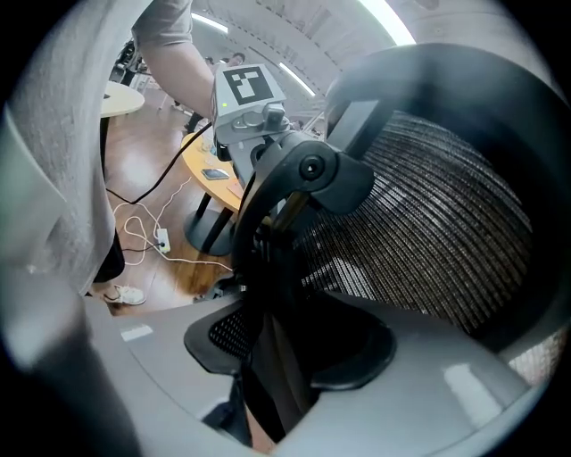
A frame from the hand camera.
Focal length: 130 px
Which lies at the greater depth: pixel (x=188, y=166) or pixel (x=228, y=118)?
Pixel (x=188, y=166)

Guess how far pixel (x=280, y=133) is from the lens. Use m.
0.179 m

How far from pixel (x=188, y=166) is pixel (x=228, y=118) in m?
0.511 m

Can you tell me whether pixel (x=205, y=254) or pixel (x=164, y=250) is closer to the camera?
Pixel (x=164, y=250)

